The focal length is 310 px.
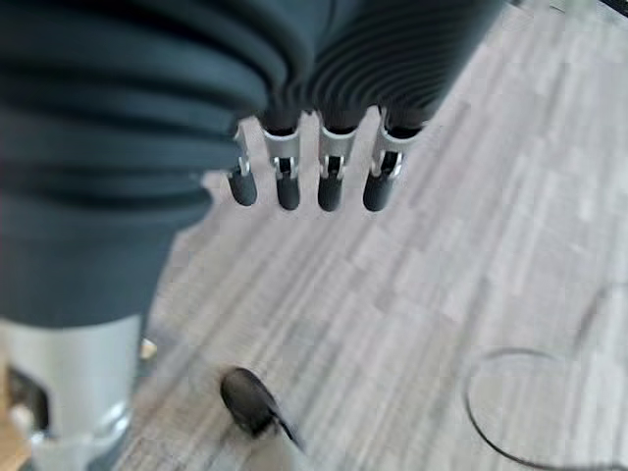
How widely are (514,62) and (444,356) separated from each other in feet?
3.65

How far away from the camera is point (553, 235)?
0.85 metres

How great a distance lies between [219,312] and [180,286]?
100 millimetres

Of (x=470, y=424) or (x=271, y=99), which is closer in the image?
(x=271, y=99)

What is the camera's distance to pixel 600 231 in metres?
0.88

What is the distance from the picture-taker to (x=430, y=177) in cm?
86.5

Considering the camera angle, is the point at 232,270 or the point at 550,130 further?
the point at 550,130

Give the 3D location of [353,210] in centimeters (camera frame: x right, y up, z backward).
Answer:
(13.8, 10.2, -78.5)

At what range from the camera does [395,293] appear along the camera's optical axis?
71.5 centimetres

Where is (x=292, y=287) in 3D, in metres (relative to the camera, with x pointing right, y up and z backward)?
(-0.014, -0.081, -0.683)

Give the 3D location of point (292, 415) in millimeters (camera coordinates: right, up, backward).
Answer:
(-12, -318, -599)

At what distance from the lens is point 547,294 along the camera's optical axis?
78.0 cm

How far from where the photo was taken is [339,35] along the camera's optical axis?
71mm

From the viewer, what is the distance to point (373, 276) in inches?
28.43

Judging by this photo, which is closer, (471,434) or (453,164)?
(471,434)

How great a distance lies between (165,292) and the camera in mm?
641

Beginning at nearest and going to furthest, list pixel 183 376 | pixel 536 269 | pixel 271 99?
pixel 271 99, pixel 183 376, pixel 536 269

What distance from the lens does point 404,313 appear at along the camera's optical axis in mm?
701

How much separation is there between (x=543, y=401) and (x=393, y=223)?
0.51 metres

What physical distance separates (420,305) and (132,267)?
733 millimetres

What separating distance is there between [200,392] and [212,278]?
22.4 centimetres

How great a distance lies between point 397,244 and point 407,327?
19.9 cm

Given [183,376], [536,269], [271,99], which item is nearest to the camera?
[271,99]
